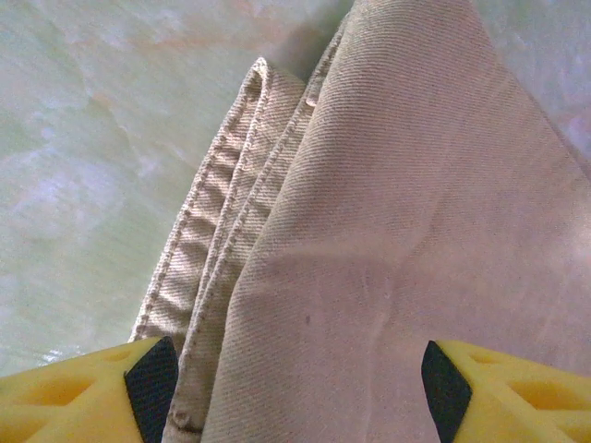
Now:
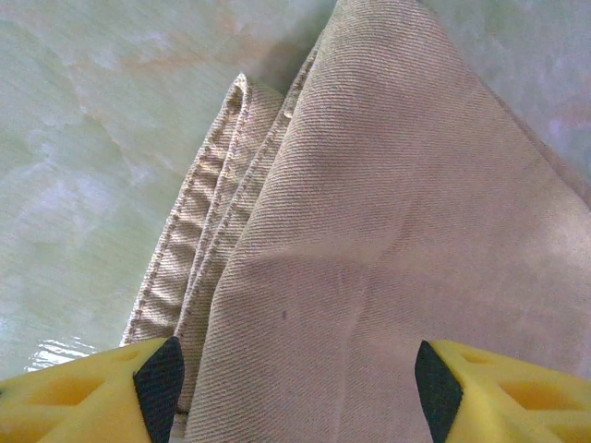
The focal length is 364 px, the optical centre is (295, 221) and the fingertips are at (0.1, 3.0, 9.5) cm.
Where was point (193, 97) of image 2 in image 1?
[208, 82]
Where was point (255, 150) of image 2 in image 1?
[275, 141]
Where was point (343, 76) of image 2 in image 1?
[373, 58]
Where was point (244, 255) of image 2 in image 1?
[266, 253]
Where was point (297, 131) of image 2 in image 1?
[324, 117]
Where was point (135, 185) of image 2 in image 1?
[143, 177]
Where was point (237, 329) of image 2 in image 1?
[258, 336]
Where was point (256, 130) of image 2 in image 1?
[276, 118]
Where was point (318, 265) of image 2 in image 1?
[343, 265]
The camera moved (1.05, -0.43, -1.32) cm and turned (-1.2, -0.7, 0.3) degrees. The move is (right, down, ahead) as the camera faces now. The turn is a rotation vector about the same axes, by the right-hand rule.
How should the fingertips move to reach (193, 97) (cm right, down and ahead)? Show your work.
Same point in image 1: (208, 82)
Lens distortion: small
With the camera's turn undone = (208, 82) rotated by (1.2, 0.7, -0.3) degrees = (211, 74)
Shift in y = 74 - 97 = -23 px
Pixels from centre = 74 - 221 = -147 px
Depth = (focal length * move down - pixels from centre * move ahead) / shift = (364 * (-0.43) - (-147) * (-1.32)) / (-23) = (-156.52 - 194.04) / (-23) = -350.56 / (-23) = 15.2 cm
Right of the camera = (x - centre x) * depth / focal length = (193 - 295) * 15.2 / 364 = -4.3 cm
Down from the camera = (y - centre y) * depth / focal length = (97 - 221) * 15.2 / 364 = -5.2 cm
Offset = (right, down, depth) - fingertips = (-4.3, -5.2, 15.2) - (0.1, 3.0, 9.5) = (-4.4, -8.2, 5.7) cm
Between the fingers? no
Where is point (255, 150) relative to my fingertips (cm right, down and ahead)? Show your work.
Same point in image 1: (275, 141)
Lens distortion: small
With the camera's turn undone = (275, 141) rotated by (1.2, 0.7, -0.3) degrees = (279, 133)
Shift in x = 279 - 255 = 24 px
Pixels from centre = 279 - 295 = -16 px
Depth = (focal length * move right - pixels from centre * move ahead) / shift = (364 * 1.05 - (-16) * (-1.32)) / 24 = (382.2 - 21.12) / 24 = 361.08 / 24 = 15.0 cm
Right of the camera = (x - centre x) * depth / focal length = (255 - 295) * 15.0 / 364 = -1.6 cm
Down from the camera = (y - centre y) * depth / focal length = (150 - 221) * 15.0 / 364 = -2.9 cm
Offset = (right, down, depth) - fingertips = (-1.6, -2.9, 15.0) - (0.1, 3.0, 9.5) = (-1.7, -5.9, 5.5) cm
Between the fingers? no
